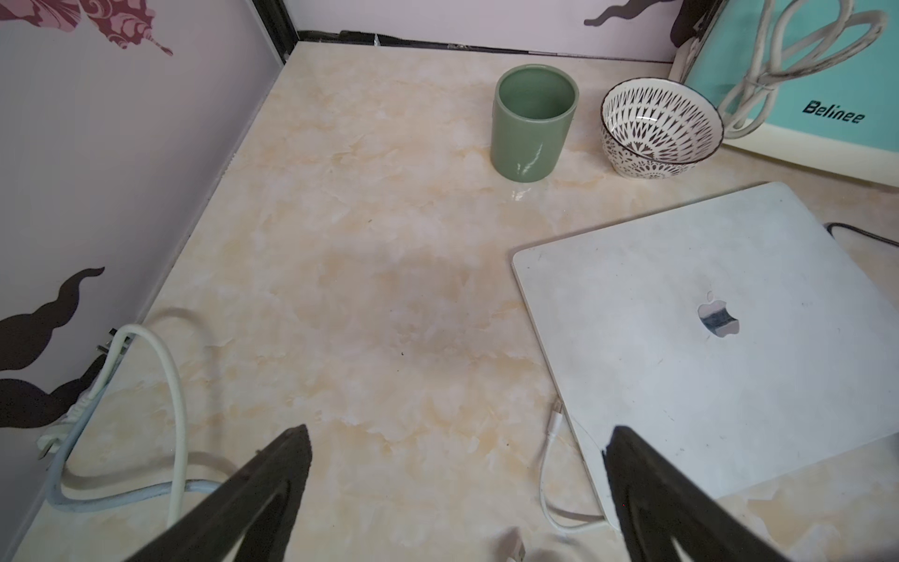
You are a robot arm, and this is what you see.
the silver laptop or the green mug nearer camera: The silver laptop.
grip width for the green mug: 74 millimeters.
